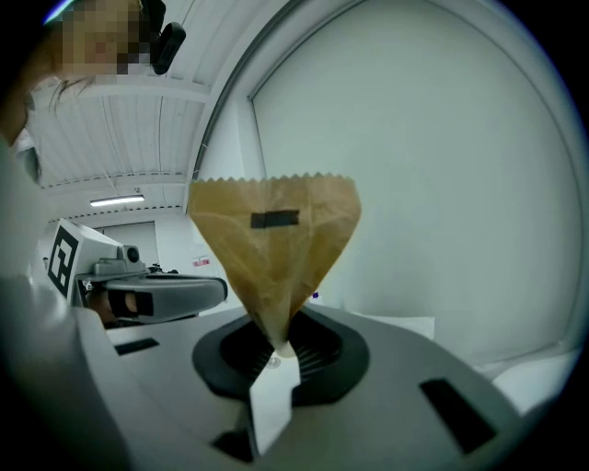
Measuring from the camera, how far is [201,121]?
106.8cm

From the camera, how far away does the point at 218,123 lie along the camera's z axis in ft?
3.68

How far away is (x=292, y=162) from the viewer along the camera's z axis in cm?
71.0

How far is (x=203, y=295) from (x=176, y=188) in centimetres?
338.0

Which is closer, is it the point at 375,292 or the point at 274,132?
the point at 375,292

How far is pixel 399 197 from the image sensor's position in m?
0.39

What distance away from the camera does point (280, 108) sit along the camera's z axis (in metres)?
0.72

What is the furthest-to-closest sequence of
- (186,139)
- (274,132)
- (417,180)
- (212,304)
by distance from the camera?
(186,139)
(274,132)
(417,180)
(212,304)

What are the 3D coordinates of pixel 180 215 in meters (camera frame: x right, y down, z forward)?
(-2.956, -0.477, 3.065)

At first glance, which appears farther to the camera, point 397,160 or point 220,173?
point 220,173

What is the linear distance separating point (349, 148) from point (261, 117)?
80.3 cm

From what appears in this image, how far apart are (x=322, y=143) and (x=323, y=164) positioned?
104mm

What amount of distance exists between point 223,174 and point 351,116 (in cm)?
101.7

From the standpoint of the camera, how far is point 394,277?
0.43 metres

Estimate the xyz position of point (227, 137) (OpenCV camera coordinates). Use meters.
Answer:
(-0.535, -0.787, 0.942)

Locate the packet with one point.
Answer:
(276, 248)

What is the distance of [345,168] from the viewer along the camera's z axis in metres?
0.52

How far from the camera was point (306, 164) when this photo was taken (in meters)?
0.64
